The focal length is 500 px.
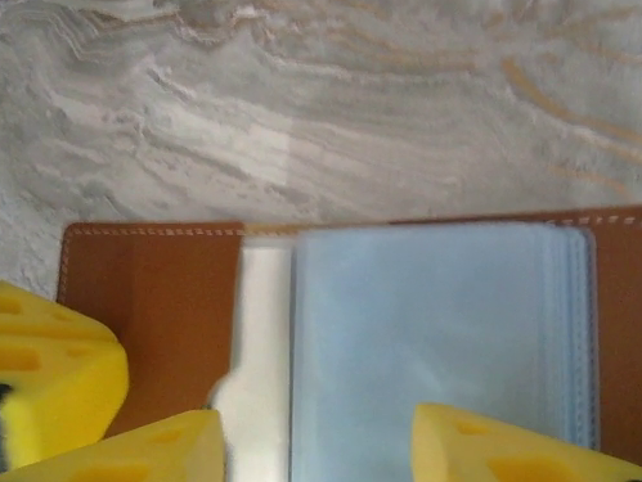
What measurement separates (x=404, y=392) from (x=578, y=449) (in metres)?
0.044

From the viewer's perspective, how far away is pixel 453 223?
125mm

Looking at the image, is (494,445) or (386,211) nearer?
(494,445)

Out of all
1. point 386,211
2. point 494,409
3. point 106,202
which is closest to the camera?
point 494,409

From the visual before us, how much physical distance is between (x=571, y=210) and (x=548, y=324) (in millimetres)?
27

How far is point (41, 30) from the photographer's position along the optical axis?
0.185 m

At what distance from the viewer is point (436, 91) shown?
130 mm

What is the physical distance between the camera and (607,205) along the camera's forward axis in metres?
0.114

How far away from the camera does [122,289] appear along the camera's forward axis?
15.7cm

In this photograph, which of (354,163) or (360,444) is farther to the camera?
(354,163)

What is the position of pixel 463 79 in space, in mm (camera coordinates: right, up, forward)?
(36, 41, 128)

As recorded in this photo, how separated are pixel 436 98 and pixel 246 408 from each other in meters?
0.096

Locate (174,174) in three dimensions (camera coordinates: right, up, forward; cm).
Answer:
(-4.6, 2.1, 15.7)

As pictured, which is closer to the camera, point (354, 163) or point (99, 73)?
point (354, 163)

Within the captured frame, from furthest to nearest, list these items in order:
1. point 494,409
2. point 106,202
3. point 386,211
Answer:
point 106,202
point 386,211
point 494,409

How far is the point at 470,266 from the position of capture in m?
0.113

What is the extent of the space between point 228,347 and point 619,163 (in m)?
0.108

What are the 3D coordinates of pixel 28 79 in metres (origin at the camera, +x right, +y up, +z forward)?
(-0.109, 0.061, 0.185)

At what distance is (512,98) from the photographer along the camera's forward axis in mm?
123

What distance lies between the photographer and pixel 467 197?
0.409 feet

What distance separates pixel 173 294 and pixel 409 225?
0.239 feet

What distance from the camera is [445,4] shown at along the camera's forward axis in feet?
0.430
